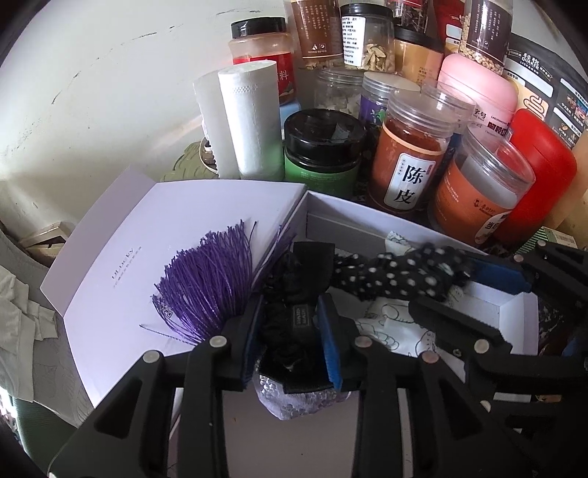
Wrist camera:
[request] How far into the scene is the point at column 197, row 124, counting from the camera, in inches? Leave out the unit.
[reply] 11.2
[request] How far into the scene is the point at column 168, row 204, counting from the camera, in inches? Leave out the unit.
[reply] 8.0
[request] How far into the scene is the point at column 426, row 145, counting from the camera, in inches? Leave out the unit.
[reply] 5.5
[request] How far into the scene is the point at column 448, row 97, counting from the camera, in inches? Leave out the unit.
[reply] 5.5
[request] How far into the scene is the point at column 264, row 391, counting from the camera, in inches? Leave out the unit.
[reply] 3.8
[request] How far into the scene is the point at column 299, row 172, counting from the camera, in inches? Leave out the unit.
[reply] 7.4
[request] Along the viewing direction, how far away is the point at column 302, row 353, in inches? Leave out the unit.
[reply] 3.9
